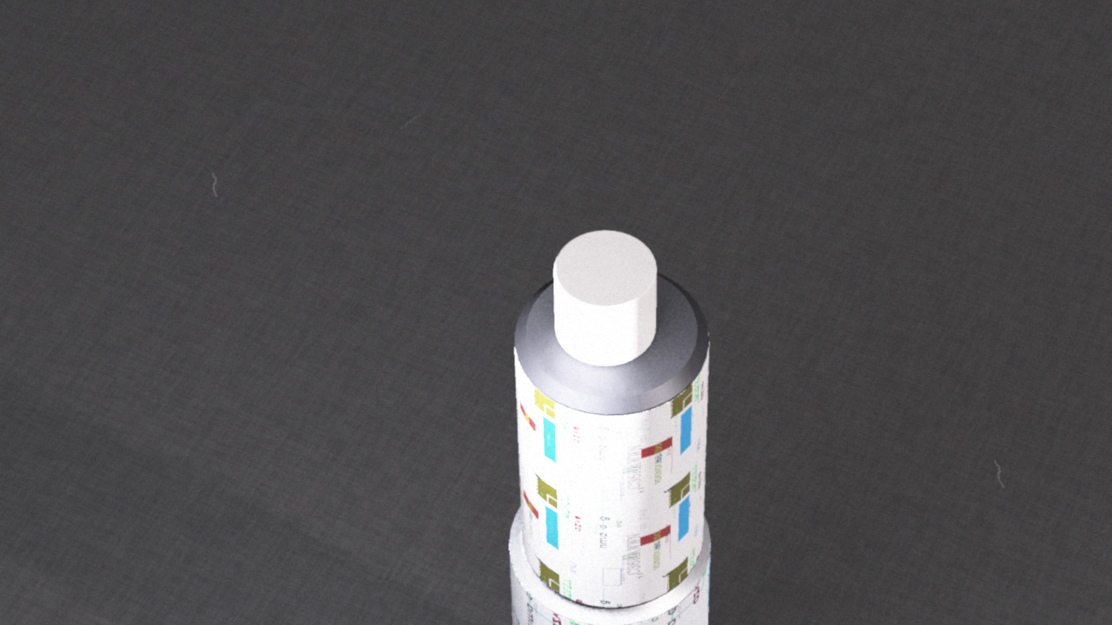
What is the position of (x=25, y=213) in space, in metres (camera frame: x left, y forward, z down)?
(0.249, 1.571, -0.046)

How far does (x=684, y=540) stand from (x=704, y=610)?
0.063 meters

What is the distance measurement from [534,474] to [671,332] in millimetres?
75

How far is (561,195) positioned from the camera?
157.3 cm

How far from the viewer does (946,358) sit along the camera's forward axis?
150.7cm

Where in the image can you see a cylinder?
(605, 298)

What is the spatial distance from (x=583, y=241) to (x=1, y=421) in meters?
0.462

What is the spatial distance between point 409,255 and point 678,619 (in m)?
0.377

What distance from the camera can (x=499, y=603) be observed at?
4.678 feet

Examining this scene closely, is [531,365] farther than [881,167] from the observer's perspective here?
No

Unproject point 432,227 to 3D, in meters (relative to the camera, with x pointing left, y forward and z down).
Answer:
(0.058, 1.561, -0.040)

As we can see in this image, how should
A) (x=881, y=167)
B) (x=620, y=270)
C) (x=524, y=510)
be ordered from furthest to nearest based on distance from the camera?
(x=881, y=167) > (x=524, y=510) > (x=620, y=270)

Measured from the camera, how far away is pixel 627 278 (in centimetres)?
110.5

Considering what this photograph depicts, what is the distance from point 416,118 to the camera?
1606 millimetres

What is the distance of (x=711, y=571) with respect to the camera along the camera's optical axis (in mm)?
1435

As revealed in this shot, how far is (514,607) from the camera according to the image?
49.01 inches

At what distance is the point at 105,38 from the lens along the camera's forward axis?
5.391 feet

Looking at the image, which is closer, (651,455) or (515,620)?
(651,455)
